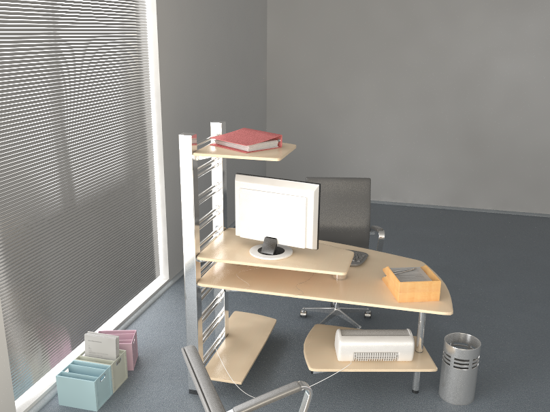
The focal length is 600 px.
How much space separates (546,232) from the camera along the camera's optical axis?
663 cm

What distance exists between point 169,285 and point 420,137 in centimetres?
378

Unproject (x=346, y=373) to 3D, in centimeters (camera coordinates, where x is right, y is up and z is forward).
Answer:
(46, -107, 383)

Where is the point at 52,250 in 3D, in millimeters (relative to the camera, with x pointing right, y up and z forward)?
(-1331, -267, 3614)

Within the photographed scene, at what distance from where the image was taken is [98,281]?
13.6 ft

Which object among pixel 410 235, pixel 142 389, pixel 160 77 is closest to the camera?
pixel 142 389

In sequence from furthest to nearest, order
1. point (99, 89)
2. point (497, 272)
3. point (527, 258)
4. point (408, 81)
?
1. point (408, 81)
2. point (527, 258)
3. point (497, 272)
4. point (99, 89)

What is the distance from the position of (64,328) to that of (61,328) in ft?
0.11

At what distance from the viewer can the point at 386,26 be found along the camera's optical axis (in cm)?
710

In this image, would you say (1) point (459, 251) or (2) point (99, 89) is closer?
(2) point (99, 89)

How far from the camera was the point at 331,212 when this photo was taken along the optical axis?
4.48 m

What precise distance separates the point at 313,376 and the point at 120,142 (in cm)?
210

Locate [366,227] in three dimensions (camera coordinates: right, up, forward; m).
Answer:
(0.68, -0.16, 4.48)

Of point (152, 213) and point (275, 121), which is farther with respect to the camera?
point (275, 121)

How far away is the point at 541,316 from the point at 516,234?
2.07m

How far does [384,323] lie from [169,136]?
2265mm

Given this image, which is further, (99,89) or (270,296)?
(270,296)

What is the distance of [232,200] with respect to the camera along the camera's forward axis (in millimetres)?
6671

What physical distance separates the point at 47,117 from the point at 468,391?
2.91m

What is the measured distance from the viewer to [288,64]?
7513 mm

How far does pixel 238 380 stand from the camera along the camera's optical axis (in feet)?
11.5

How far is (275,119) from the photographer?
774cm

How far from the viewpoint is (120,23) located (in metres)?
4.19
